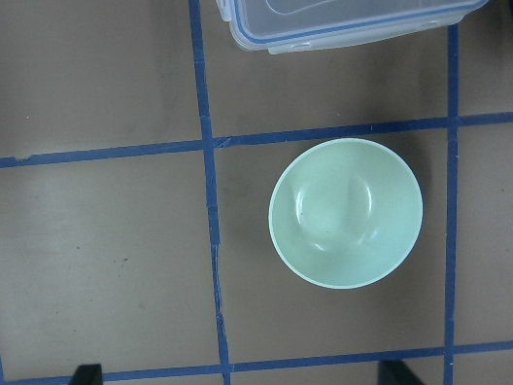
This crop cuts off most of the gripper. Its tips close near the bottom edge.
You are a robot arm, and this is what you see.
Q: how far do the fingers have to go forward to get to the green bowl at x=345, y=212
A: 295 millimeters.
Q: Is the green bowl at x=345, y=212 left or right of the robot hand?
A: Right.
